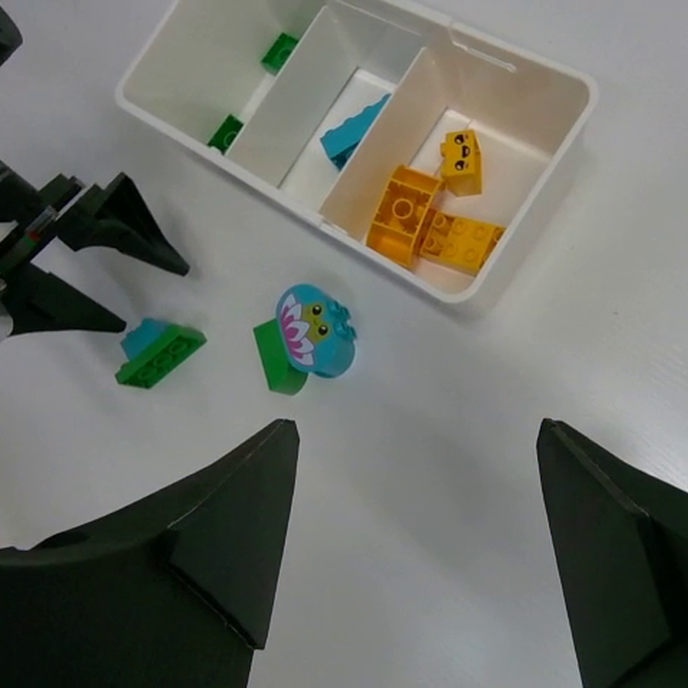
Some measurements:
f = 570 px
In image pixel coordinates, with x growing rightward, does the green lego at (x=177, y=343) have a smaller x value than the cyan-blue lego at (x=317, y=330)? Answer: Yes.
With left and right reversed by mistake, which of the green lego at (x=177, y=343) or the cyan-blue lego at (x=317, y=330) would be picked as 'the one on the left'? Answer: The cyan-blue lego.
